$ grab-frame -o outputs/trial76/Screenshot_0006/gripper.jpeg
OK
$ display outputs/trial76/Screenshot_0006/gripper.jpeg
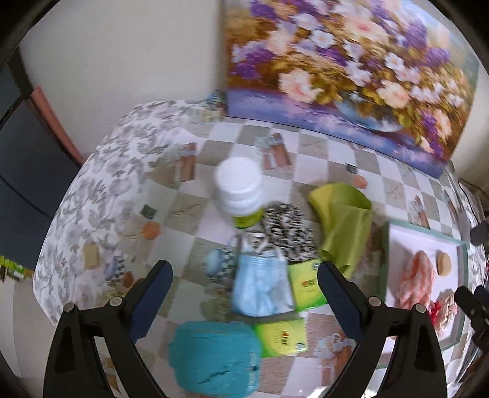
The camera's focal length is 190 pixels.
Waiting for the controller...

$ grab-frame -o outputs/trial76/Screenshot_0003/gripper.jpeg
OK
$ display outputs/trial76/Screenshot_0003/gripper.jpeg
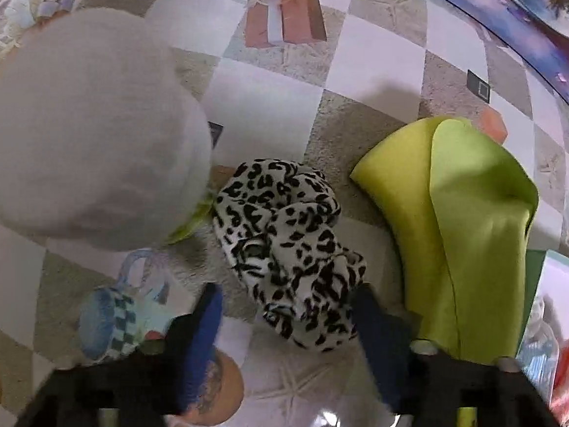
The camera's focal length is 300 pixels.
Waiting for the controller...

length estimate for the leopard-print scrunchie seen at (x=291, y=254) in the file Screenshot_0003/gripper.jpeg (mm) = 94
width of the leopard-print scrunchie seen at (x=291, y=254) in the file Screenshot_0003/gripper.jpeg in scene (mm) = 46
